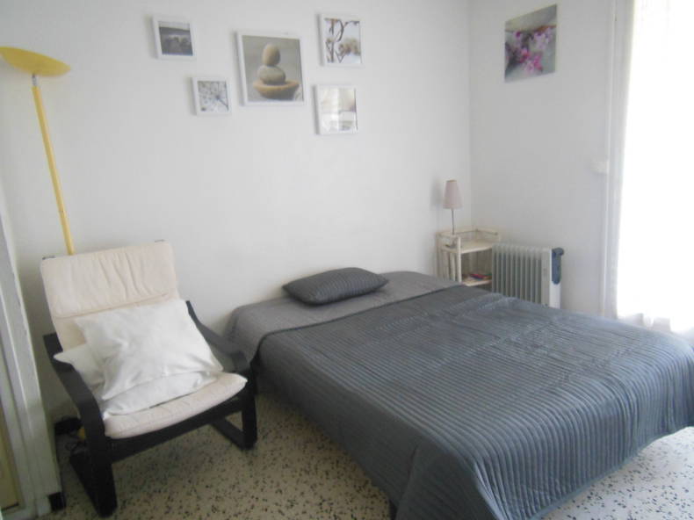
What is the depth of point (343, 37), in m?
3.189
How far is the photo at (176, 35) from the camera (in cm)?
266.1
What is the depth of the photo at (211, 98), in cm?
280.5
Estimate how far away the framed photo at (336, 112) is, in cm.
325.1
